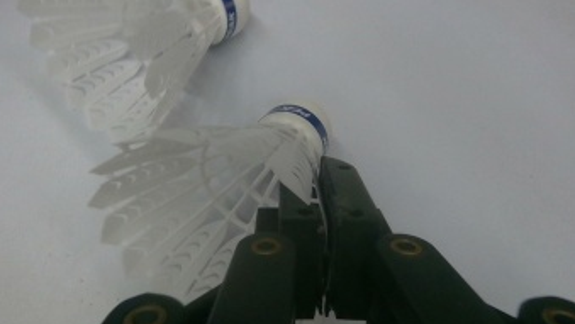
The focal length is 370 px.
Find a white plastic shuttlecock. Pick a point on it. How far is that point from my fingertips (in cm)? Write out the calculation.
Where the fingertips would meet: at (306, 190), depth ≈ 11.2 cm
White plastic shuttlecock: at (187, 189), depth ≈ 11.9 cm
Ahead = object depth - fingertip depth = 11.9 - 11.2 = 0.7 cm
Right of the fingertips ≈ -3.8 cm
Down from the fingertips ≈ 0.0 cm
Distance = √(ahead² + right² + down²) = √(0.7² + (-3.8)² + 0.0²) = 3.9 cm
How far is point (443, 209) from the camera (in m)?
0.153
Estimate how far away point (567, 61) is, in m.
0.200
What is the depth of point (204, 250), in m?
0.111
